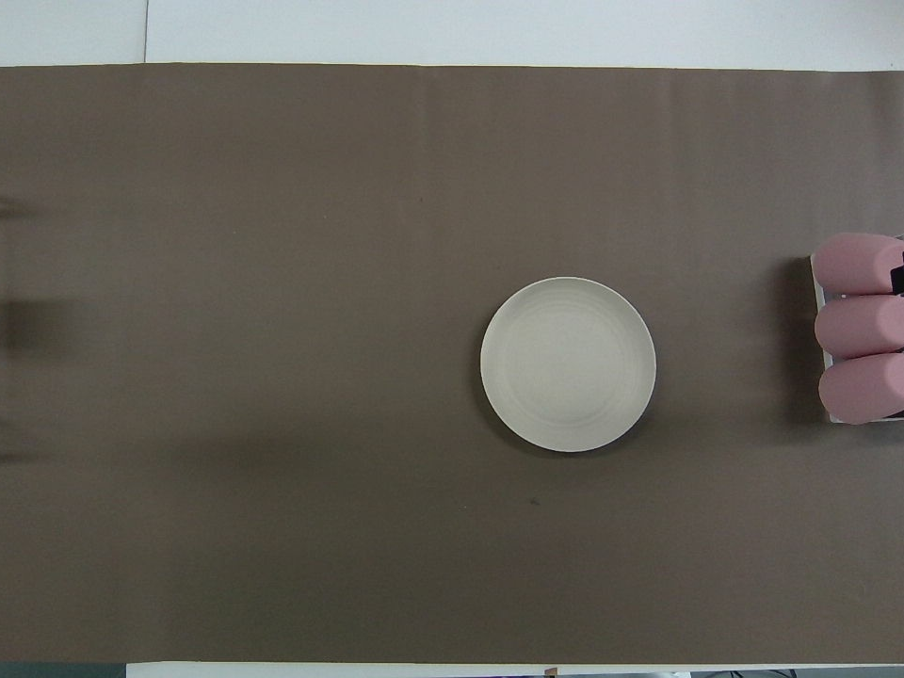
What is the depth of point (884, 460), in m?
0.834
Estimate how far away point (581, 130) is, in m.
0.887
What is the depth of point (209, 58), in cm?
89.6
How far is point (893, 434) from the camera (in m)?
0.844
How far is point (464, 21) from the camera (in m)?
0.913
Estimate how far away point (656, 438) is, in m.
0.843
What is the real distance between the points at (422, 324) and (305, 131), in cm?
31.3
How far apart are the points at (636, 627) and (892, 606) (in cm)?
32.4
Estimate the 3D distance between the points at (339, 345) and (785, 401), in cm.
59.2
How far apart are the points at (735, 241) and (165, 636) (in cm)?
90.8
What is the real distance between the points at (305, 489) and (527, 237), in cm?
44.7
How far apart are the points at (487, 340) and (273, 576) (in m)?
0.408
